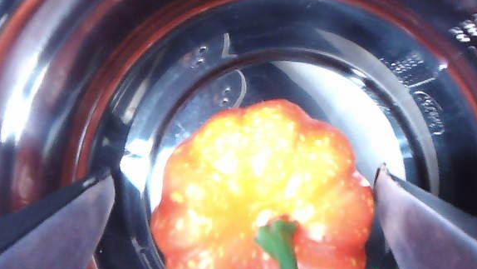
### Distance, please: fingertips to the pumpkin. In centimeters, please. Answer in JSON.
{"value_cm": 1.8}

